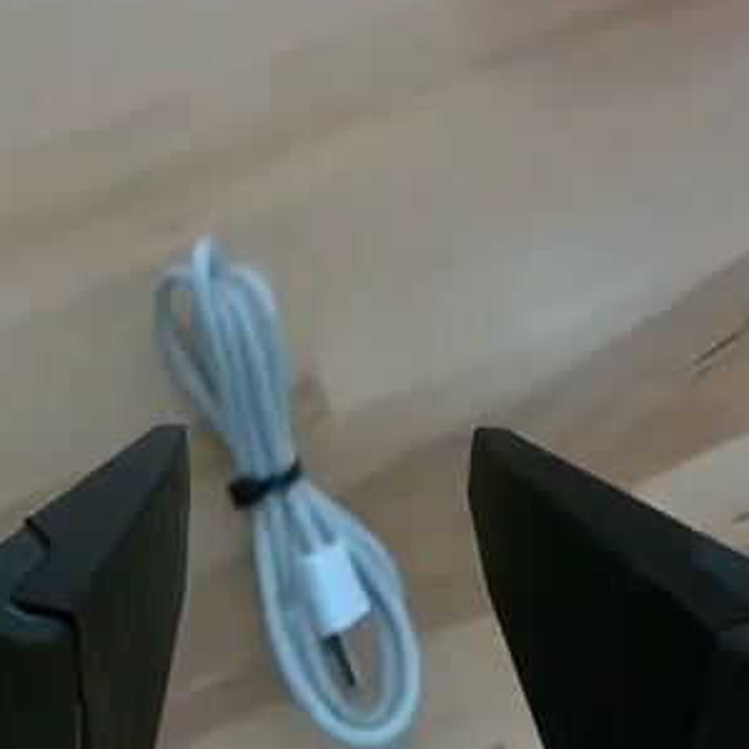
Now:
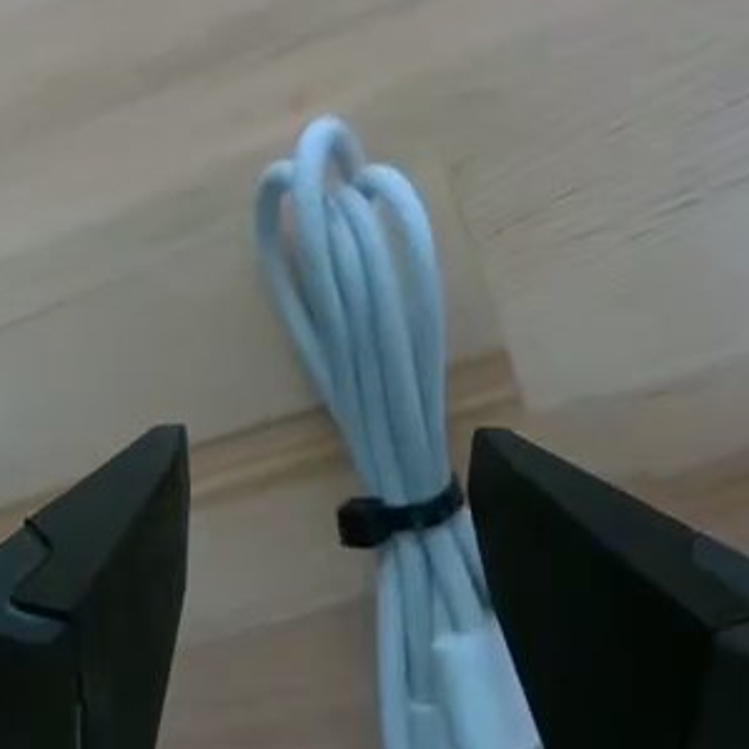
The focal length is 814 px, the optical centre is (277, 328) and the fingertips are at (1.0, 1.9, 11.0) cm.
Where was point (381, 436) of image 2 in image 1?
[254, 437]
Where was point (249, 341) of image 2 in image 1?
[134, 391]
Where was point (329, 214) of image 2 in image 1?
[213, 297]
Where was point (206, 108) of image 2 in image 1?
[114, 234]
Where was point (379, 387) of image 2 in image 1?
[251, 406]
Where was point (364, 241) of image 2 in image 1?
[236, 314]
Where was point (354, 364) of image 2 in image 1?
[234, 393]
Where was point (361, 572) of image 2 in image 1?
[244, 526]
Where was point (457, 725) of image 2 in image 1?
[314, 607]
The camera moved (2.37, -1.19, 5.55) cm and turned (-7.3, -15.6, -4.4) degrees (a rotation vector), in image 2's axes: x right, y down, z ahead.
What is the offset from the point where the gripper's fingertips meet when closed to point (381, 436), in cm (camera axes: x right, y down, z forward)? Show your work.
Match in image 1: (254, 437)
Lens distortion: small
With the camera's turn undone = (254, 437) rotated by (7.3, 15.6, 4.4) degrees = (474, 340)
Disparity in y = 340 − 436 = -96 px
Pixels from centre = 340 − 328 = 12 px
Depth = (focal length × move down − pixels from centre × move ahead) / disparity = (814 × (-1.19) − 12 × 5.55) / (-96) = (-968.66 − 66.6) / (-96) = -1035.26 / (-96) = 10.8 cm
Right of the camera = (x − centre x) × depth / focal length = (381 − 277) × 10.8 / 814 = 1.4 cm
Down from the camera = (y − centre y) × depth / focal length = (436 − 328) × 10.8 / 814 = 1.4 cm
From the fingertips = (right, down, depth) − fingertips = (1.4, 1.4, 10.8) − (1.0, 1.9, 11.0) = (0.4, -0.5, -0.2) cm
Between the fingers? yes
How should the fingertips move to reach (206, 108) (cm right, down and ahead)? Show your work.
Match in image 1: (114, 234)
Lens distortion: small
With the camera's turn undone = (114, 234) rotated by (7.3, 15.6, 4.4) degrees = (349, 125)
Disparity in x = 349 − 206 = 143 px
Pixels from centre = 349 − 277 = 72 px
Depth = (focal length × move right − pixels from centre × move ahead) / disparity = (814 × 2.37 − 72 × 5.55) / 143 = (1929.18 − 399.6) / 143 = 1529.58 / 143 = 10.7 cm
Right of the camera = (x − centre x) × depth / focal length = (206 − 277) × 10.7 / 814 = -0.9 cm
Down from the camera = (y − centre y) × depth / focal length = (108 − 328) × 10.7 / 814 = -2.9 cm
From the fingertips = (right, down, depth) − fingertips = (-0.9, -2.9, 10.7) − (1.0, 1.9, 11.0) = (-1.9, -4.8, -0.3) cm
Between the fingers? no
